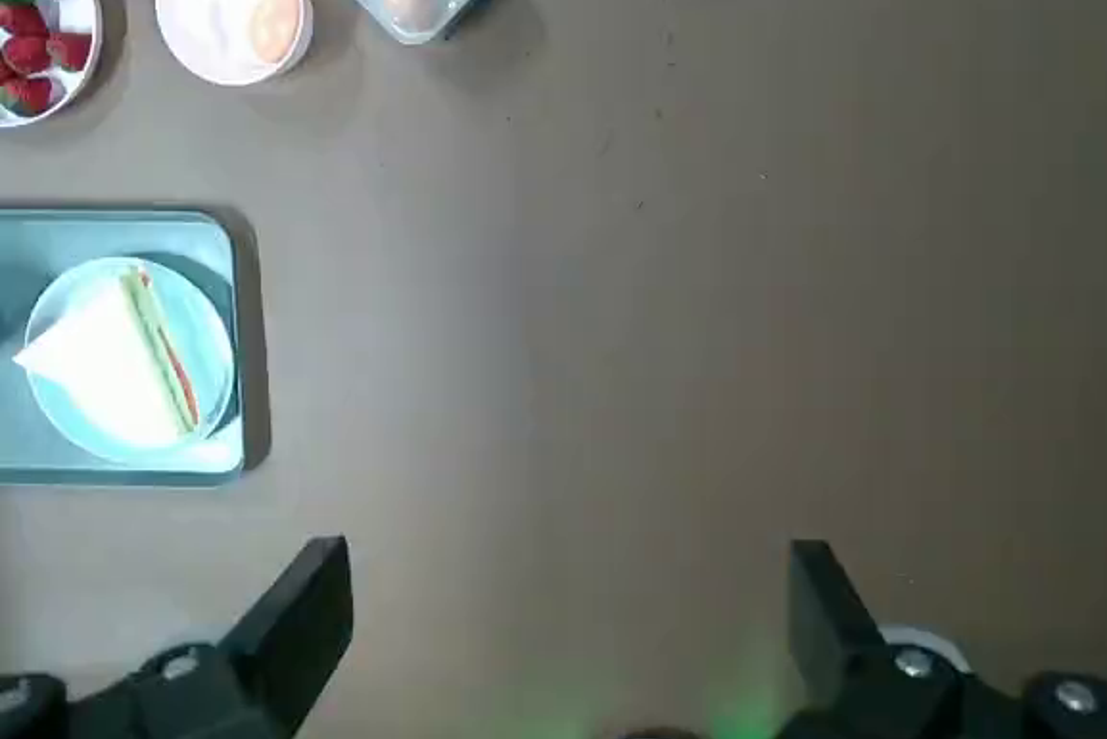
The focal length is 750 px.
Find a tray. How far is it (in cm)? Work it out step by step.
Location: (45, 242)
Opposite edges: (122, 210), (122, 484)
Size in pixels = 484 − 210 = 274 px
Actual size ≈ 25.3 cm
Depth = focal length × actual size / size in pixels = 750 × 25.3 / 274 = 69.3 cm
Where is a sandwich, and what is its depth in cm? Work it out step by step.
Location: (108, 352)
Opposite edges: (75, 309), (177, 439)
Size in pixels = √((177 − 75)² + (439 − 309)²) = 165 px
Actual size ≈ 13.4 cm
Depth = focal length × actual size / size in pixels = 750 × 13.4 / 165 = 60.9 cm
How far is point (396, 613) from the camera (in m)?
0.697
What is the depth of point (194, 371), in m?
0.643
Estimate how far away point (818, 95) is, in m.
0.613
